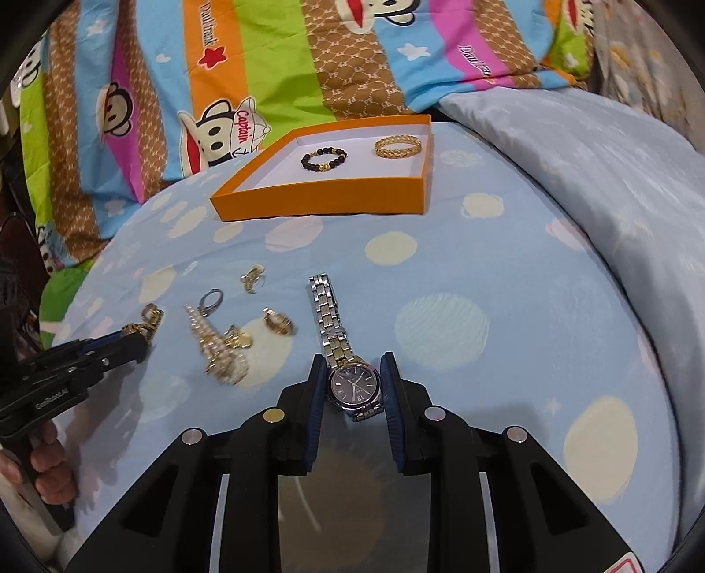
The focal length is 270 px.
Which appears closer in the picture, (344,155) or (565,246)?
(565,246)

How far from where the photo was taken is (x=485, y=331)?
128mm

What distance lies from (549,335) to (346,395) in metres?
0.109

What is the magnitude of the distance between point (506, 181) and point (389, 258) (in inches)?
5.95

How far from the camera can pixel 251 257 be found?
0.674 feet

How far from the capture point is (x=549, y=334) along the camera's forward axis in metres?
0.117

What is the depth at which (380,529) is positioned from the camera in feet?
0.264

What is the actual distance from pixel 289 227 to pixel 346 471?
186 mm

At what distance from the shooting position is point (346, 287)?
0.165 m

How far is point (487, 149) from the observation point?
26.3 cm

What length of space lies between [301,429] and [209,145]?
0.573 metres

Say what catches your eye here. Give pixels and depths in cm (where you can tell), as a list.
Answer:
- orange box [317, 203]: 21.3 cm
- pale blue pillow [595, 176]
- silver watch [355, 386]: 11.6 cm

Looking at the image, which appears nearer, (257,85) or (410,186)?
(410,186)

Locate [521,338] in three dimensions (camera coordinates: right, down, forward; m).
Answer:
(0.085, 0.021, 0.121)

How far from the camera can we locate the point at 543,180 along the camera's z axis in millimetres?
185

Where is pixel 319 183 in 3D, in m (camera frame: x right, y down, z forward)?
(-0.027, -0.087, 0.197)

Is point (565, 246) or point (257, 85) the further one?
point (257, 85)

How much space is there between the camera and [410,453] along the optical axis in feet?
0.205
